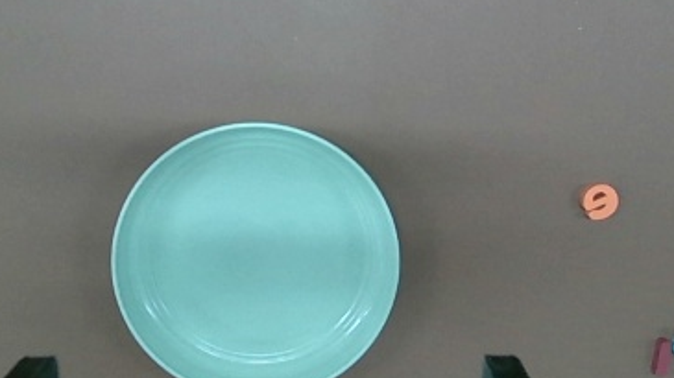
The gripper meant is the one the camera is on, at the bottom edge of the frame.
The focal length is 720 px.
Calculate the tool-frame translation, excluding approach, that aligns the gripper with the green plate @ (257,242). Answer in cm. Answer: Left 3.4 centimetres; down 6.9 centimetres
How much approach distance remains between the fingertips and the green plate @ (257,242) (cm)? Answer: 34.5 centimetres
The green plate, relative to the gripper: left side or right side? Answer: Left
